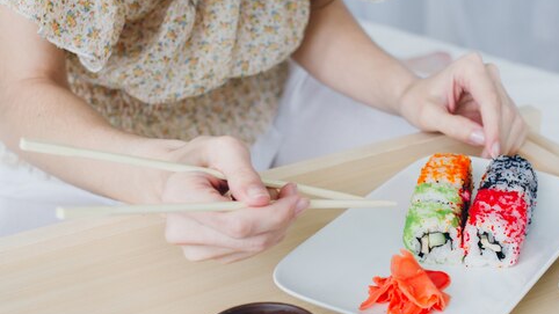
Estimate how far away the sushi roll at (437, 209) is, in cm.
95.2
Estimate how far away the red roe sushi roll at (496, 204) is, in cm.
93.2
